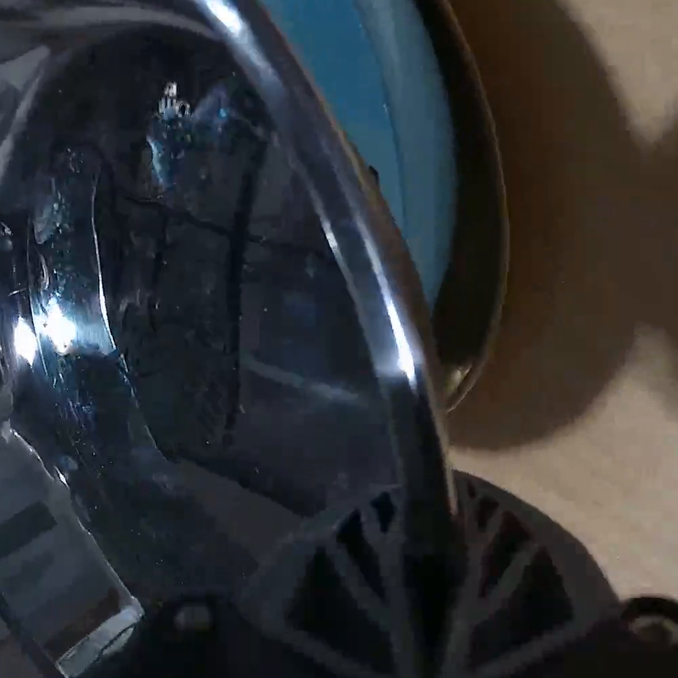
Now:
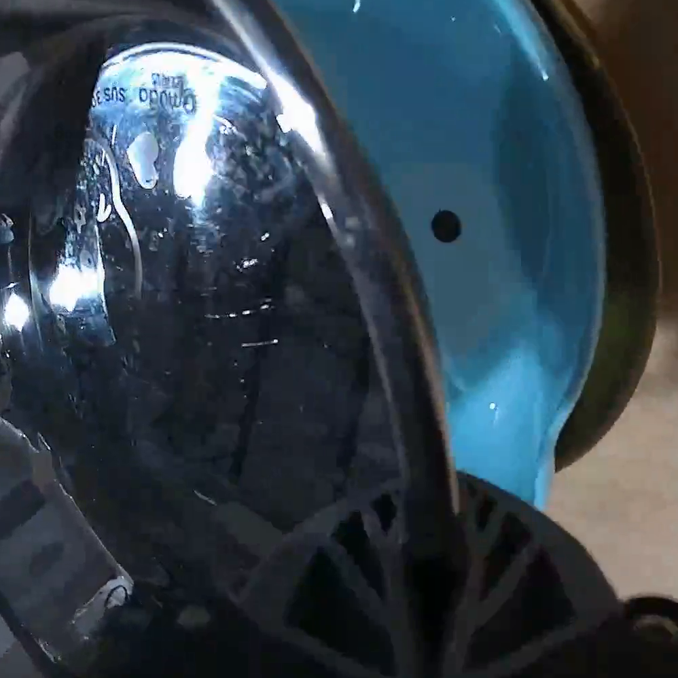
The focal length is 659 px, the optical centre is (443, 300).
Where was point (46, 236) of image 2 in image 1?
moved
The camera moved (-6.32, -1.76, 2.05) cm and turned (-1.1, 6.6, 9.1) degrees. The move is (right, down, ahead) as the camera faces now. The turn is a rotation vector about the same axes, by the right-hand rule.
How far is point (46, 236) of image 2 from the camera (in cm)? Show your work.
Match in image 1: it moved, so can't triangulate
Depth ≈ 18.5 cm
